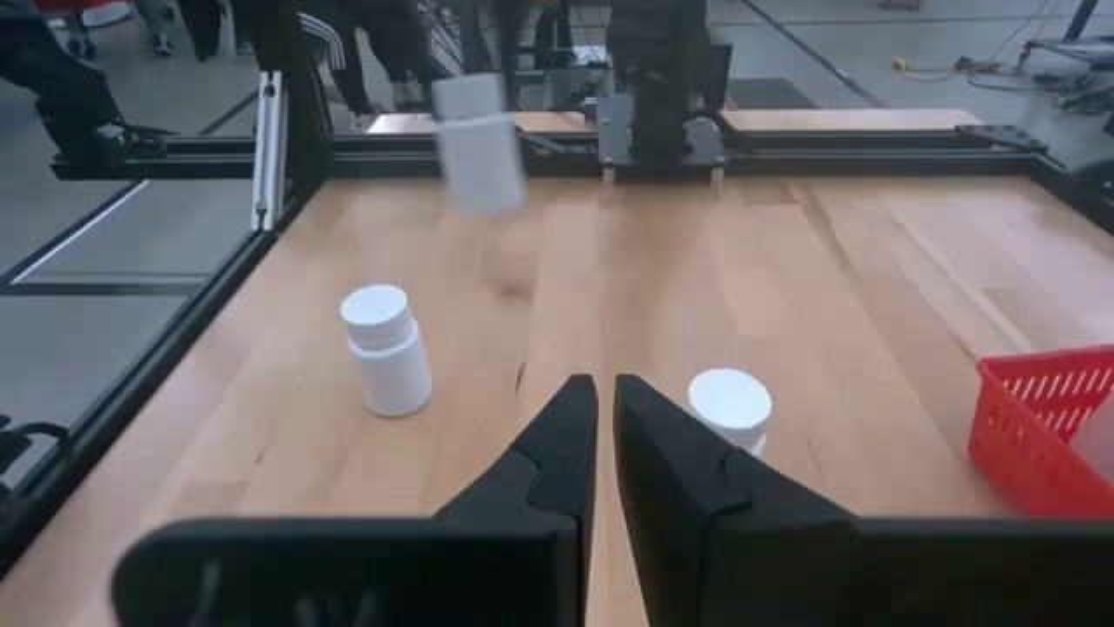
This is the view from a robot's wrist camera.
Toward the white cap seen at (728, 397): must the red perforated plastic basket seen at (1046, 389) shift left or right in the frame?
left
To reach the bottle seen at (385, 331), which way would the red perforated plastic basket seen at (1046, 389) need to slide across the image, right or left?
left
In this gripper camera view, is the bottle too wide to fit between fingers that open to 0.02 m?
yep
